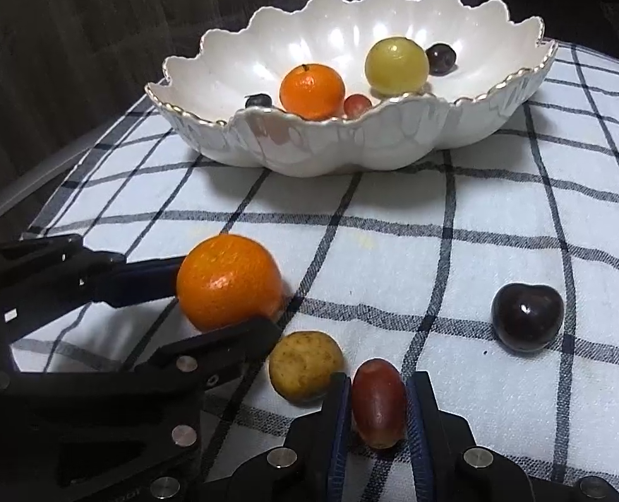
please estimate depth for the checked cloth at column 594, row 236
Maybe 15.7 cm.
please estimate depth for the spot at column 468, row 159
Maybe 21.9 cm.
please estimate depth for the small tan fruit at column 306, row 366
Maybe 12.7 cm.
please estimate depth for the dark cherry at column 527, row 318
Maybe 12.1 cm.
please estimate depth for the red grape at column 379, row 403
Maybe 10.7 cm.
please estimate depth for the spot at column 439, row 134
Maybe 17.1 cm.
Give me the depth of the spot at column 123, row 29.
Around 46.2 cm.
